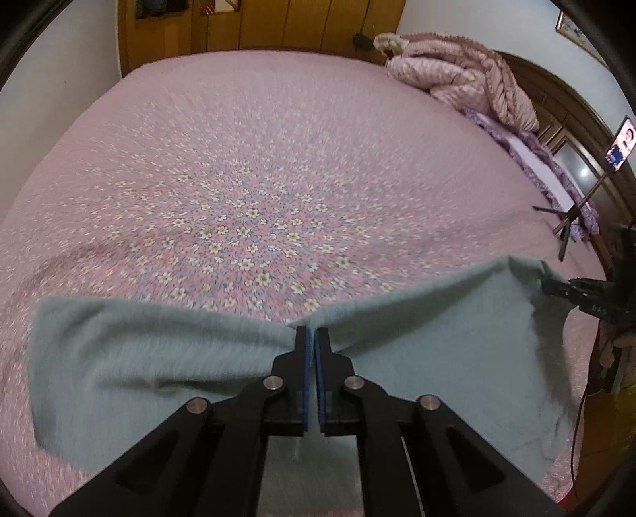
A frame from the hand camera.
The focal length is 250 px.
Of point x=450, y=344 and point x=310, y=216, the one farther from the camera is point x=310, y=216.
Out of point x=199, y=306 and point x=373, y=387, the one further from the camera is point x=199, y=306.
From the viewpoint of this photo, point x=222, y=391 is 12.4 cm away.
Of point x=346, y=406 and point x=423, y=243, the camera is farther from point x=423, y=243.
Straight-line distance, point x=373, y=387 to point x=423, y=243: 19.8 cm.
